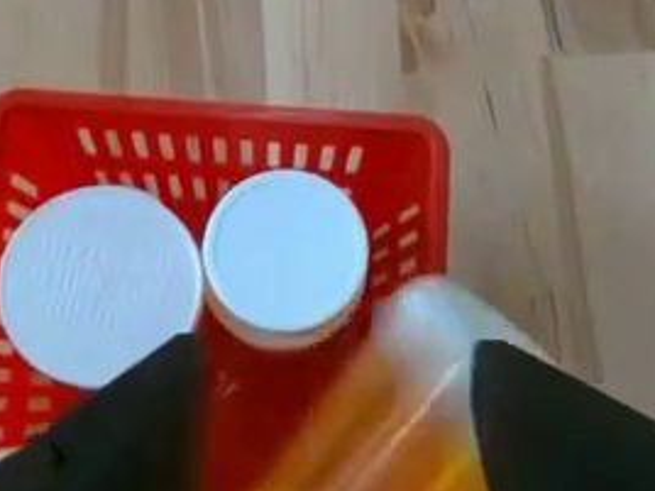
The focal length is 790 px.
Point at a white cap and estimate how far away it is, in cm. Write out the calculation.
Position in the image: (103, 274)
Edges: (8, 336), (184, 225)
Apparent size = √((184 - 8)² + (336 - 225)²) = 208 px
Actual size ≈ 4.5 cm
Depth = focal length × actual size / apparent size = 790 × 4.5 / 208 = 17.1 cm
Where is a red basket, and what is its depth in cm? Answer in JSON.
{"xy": [64, 140], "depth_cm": 20.5}
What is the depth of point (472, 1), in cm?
26.1
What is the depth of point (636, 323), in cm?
24.1
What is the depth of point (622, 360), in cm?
23.8
